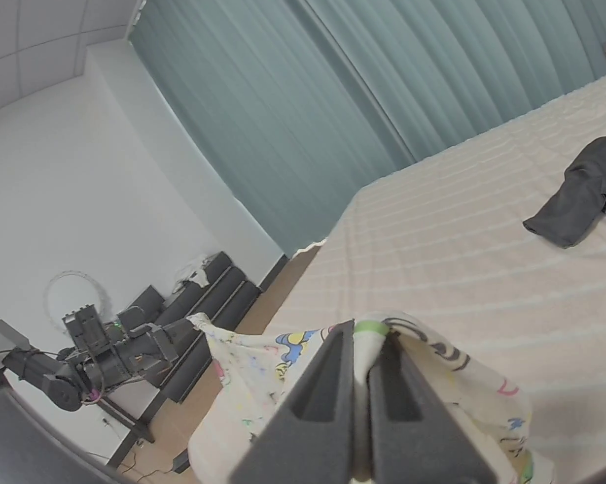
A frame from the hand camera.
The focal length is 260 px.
Question: From where the camera stands, is point 486,86 or point 460,12 closer?
Answer: point 460,12

Question: Which of point 313,204 or point 579,296 is the shorter distance from the camera?
Answer: point 579,296

Question: distance from camera to point 387,241 (centimetres)? Digits only.
Answer: 83.4

